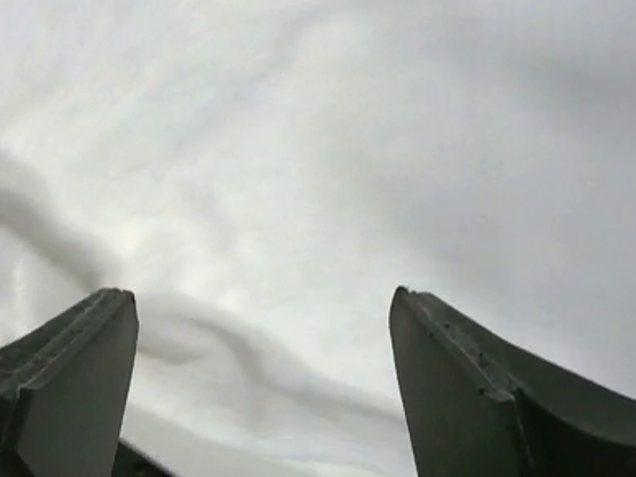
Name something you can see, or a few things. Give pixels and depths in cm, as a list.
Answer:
- towel (284, 68): 24.1 cm

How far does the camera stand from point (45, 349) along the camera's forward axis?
0.319 feet

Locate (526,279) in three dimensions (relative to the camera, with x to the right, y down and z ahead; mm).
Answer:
(81, 16, 260)

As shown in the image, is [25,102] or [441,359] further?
[25,102]

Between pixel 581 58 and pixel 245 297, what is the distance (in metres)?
0.180

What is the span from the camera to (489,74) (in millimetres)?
220

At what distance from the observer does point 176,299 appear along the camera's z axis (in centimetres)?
33.0

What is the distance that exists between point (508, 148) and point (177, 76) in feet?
0.430

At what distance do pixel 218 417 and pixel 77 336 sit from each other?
0.283 metres

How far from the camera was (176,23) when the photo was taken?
9.61 inches

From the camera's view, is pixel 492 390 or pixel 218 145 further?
pixel 218 145

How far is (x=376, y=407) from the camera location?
1.071 ft

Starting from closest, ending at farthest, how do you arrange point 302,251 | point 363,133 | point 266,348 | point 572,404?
point 572,404 → point 363,133 → point 302,251 → point 266,348

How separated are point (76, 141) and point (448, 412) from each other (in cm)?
24.0

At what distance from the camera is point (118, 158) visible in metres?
0.290

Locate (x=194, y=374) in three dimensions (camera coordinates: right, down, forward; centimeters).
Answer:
(-7.0, 7.6, 36.0)

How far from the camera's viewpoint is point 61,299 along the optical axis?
0.358 m

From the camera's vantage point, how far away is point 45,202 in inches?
12.66
